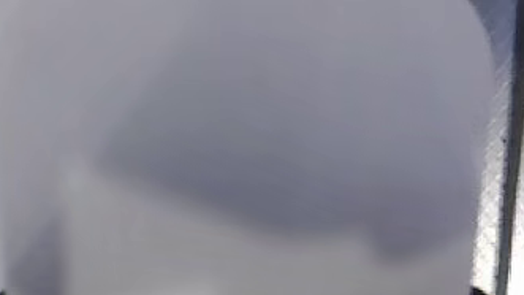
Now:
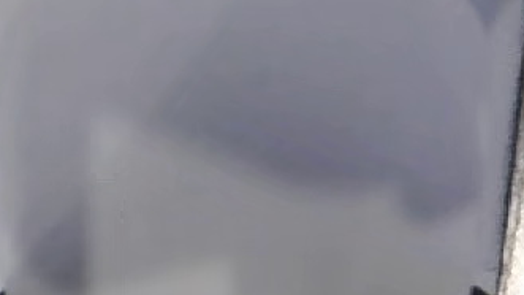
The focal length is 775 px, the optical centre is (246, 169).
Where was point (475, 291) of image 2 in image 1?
on the gripper
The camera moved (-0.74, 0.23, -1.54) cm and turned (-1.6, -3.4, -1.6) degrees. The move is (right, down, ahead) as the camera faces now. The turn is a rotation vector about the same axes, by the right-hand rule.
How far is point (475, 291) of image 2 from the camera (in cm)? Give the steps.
In image 1: it moves with the camera, so can't triangulate
Estimated depth ≈ 11.4 cm
